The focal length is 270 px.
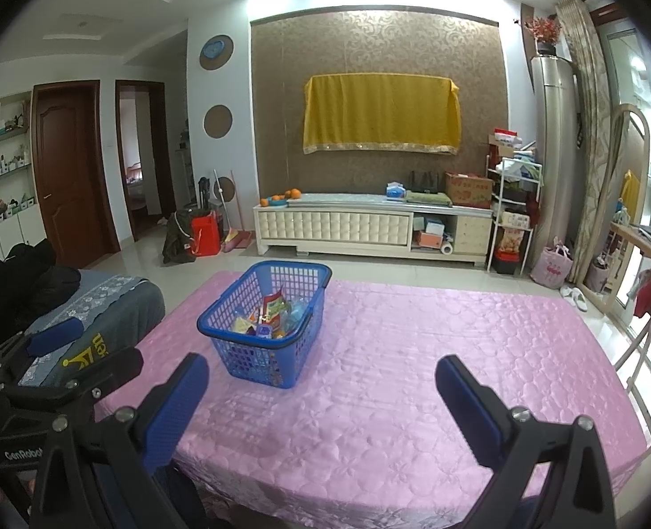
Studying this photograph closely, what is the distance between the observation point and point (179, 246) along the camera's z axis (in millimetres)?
1990

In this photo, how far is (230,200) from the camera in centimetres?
232.6

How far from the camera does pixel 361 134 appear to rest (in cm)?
185.6

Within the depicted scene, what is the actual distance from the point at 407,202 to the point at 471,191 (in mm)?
472

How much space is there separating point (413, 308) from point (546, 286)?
1.61m

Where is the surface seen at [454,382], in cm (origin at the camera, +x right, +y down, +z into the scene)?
(5.1, 4.6, 9.2)

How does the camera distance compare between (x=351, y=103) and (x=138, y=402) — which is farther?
(x=351, y=103)

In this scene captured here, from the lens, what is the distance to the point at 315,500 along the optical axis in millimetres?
251

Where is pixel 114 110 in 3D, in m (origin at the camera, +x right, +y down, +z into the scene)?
(-2.405, -1.824, 2.049)

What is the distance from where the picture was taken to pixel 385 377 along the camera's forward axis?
1.470 feet

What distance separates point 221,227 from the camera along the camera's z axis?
2.29 meters

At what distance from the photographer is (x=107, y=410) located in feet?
1.11

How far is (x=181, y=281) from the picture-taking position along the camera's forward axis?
1.76 meters

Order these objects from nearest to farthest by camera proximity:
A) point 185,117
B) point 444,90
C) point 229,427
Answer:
point 229,427 → point 444,90 → point 185,117

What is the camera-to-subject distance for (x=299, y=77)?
1.81 meters

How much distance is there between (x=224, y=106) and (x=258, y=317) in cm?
221.4

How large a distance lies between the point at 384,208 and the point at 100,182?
288.7 cm

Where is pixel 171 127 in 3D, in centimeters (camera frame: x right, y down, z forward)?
(-211.4, -193.5, 298.6)

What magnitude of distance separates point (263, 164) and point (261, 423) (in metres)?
2.20

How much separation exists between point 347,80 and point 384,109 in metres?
0.35

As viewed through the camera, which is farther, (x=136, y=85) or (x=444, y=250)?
(x=136, y=85)

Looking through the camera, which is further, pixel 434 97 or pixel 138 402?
pixel 434 97

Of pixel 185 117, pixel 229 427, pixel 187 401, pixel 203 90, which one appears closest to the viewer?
pixel 187 401
